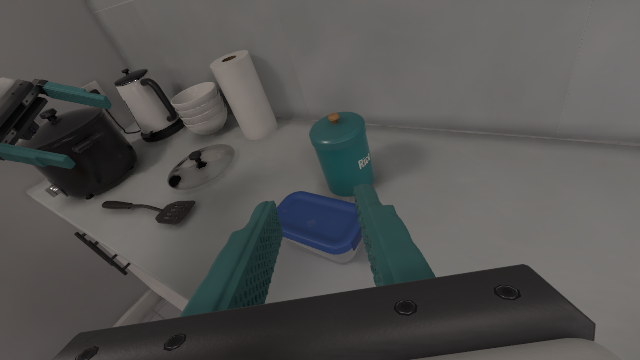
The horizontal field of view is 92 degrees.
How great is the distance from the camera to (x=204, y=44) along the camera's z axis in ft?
3.162

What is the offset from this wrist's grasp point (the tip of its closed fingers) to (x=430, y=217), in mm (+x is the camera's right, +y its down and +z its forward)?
(196, 47, 357)

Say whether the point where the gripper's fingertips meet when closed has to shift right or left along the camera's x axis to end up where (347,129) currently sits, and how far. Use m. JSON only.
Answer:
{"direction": "right", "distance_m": 0.052}

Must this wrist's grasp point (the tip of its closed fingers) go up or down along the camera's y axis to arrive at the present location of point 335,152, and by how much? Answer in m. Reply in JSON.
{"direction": "up", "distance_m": 0.069}

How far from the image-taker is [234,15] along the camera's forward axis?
0.824 meters

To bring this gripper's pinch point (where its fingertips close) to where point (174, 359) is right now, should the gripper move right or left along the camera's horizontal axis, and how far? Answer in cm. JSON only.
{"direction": "left", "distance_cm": 2.8}

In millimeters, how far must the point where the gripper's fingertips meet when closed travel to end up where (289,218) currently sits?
365

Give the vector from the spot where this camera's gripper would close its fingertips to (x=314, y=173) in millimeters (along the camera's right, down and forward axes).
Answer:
(-11, -34, 545)

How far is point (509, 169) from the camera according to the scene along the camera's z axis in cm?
57.7

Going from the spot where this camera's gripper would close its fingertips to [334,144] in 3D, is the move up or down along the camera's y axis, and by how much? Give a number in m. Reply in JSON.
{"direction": "up", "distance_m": 0.082}

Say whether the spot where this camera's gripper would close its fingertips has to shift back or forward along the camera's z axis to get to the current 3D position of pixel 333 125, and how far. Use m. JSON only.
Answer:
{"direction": "forward", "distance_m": 0.394}

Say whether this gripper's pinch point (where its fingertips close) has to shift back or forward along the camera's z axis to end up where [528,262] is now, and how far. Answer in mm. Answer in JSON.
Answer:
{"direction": "forward", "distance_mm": 252}

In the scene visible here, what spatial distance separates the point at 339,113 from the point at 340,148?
96 millimetres

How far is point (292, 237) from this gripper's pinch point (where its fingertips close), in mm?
338

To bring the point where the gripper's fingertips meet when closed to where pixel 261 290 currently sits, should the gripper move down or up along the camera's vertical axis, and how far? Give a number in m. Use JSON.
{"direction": "down", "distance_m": 0.027}

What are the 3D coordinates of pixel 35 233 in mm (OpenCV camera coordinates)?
(-1062, 200, 1148)

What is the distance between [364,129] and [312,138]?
9.8cm

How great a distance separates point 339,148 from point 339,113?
9.6cm

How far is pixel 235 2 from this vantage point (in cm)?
79.4

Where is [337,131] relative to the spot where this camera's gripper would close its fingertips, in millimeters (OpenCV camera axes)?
(34, -107, 377)
